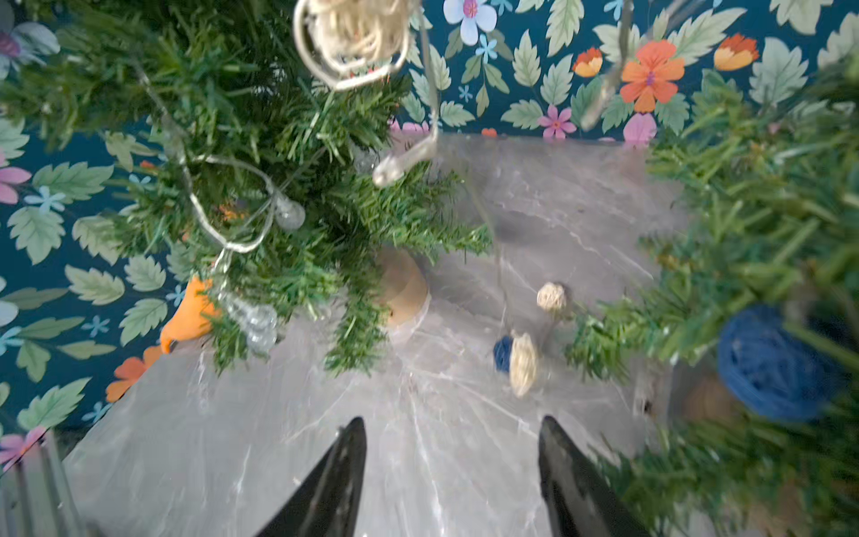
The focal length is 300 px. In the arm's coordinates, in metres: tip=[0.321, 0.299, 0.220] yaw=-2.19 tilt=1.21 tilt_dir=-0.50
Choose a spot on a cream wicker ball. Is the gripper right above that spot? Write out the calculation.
Cream wicker ball: pixel (552, 297)
Spot straight below the gripper: (522, 504)
Error right in the picture ≈ 0.062 m
Error up in the picture ≈ 0.173 m
Picture right, in the arm's axes = (cos(yaw), sin(yaw)) = (cos(-2.19), sin(-2.19)) = (-0.580, -0.814)
Picture up, in the arm's axes = (-sin(yaw), cos(yaw)) = (0.814, -0.580)
Move = error right × picture right + error up × picture up = 0.062 × (-0.580, -0.814) + 0.173 × (0.814, -0.580) = (0.105, -0.151) m
Goal = tip + move = (0.321, 0.299) + (0.105, -0.151) = (0.426, 0.148) m
Length of the move = √(0.105² + (-0.151)²) = 0.184 m
Lined up (within 0.02 m)? 0.184 ≥ 0.02, so no
